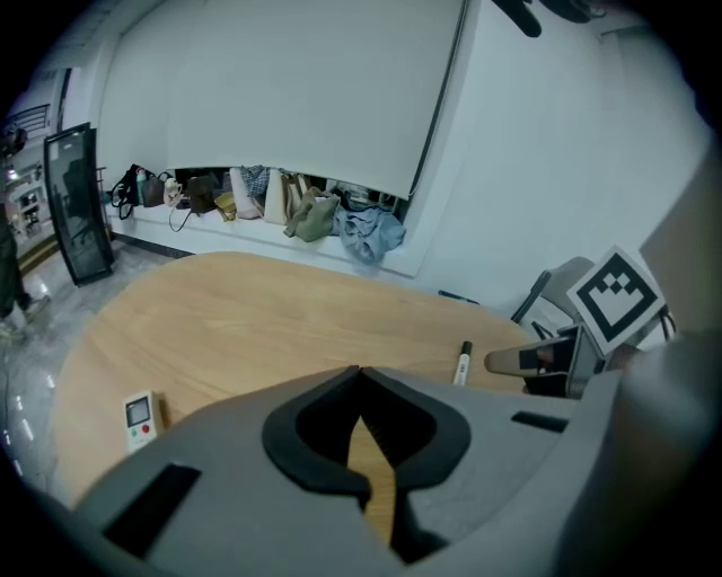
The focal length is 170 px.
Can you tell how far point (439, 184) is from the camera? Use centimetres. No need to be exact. It's about 62 centimetres away.
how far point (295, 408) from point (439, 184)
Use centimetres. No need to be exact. Roughly 82 centimetres in a straight line.
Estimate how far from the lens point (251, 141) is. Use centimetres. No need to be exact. Close to 67 centimetres.
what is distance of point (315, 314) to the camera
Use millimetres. About 264 millimetres from the camera.
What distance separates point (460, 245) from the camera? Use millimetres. It's 769 millimetres away.
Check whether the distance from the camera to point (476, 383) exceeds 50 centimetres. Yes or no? no
